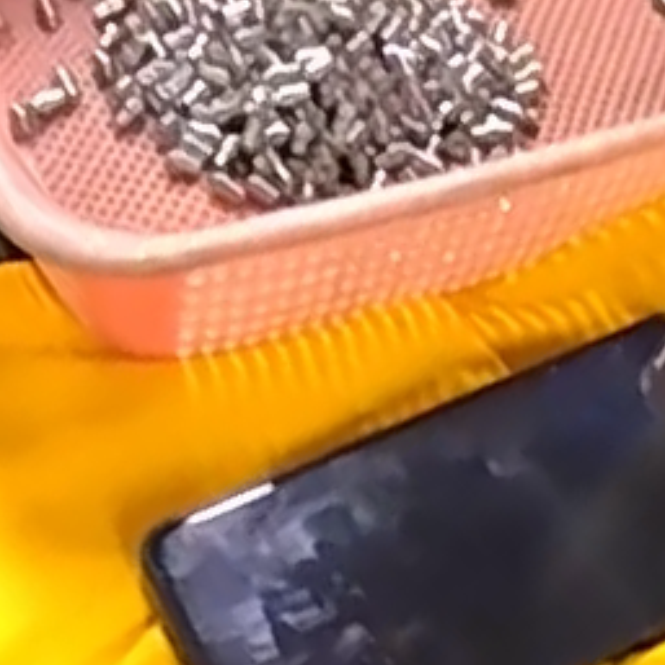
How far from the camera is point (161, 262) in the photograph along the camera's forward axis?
13.20 inches

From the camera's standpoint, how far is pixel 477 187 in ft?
1.176

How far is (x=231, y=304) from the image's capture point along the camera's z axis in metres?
0.375

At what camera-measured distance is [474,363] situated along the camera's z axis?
15.89 inches

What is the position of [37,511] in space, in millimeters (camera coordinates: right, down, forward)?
(-74, 45, 369)

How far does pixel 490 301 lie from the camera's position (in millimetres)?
425

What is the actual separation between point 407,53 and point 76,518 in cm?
18.3

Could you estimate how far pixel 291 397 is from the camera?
38.8cm

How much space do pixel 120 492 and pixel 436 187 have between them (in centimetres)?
11.0

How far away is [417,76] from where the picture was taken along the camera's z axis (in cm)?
45.4

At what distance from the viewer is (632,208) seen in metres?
0.416

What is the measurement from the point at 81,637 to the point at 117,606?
1.1 centimetres

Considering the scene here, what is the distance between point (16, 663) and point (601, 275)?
0.190 meters

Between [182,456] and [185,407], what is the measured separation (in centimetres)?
1.4

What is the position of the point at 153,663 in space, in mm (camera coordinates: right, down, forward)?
(-42, 77, 346)

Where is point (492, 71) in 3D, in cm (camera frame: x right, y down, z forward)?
(5.1, -8.4, 47.3)

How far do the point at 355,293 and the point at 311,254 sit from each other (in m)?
0.032

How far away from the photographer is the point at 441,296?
41.9 cm
